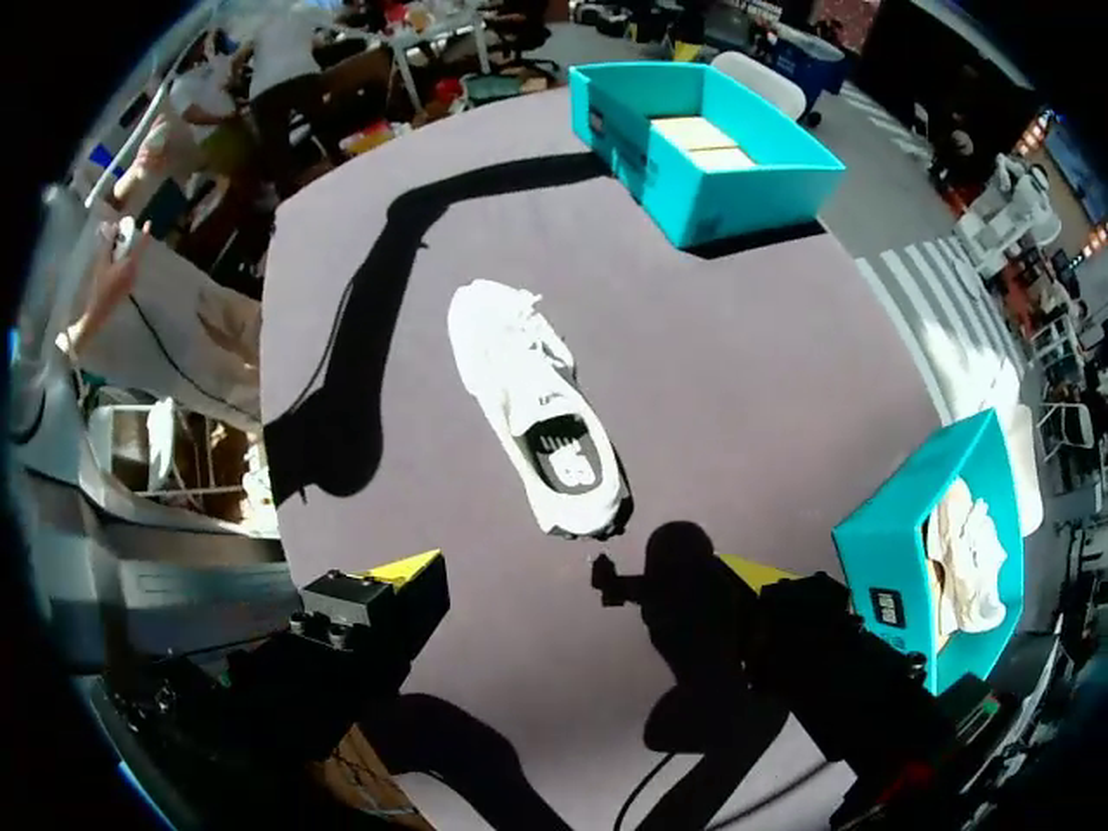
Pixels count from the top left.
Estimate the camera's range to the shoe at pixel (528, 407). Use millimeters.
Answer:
278
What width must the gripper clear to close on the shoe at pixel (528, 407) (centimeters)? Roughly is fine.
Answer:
8
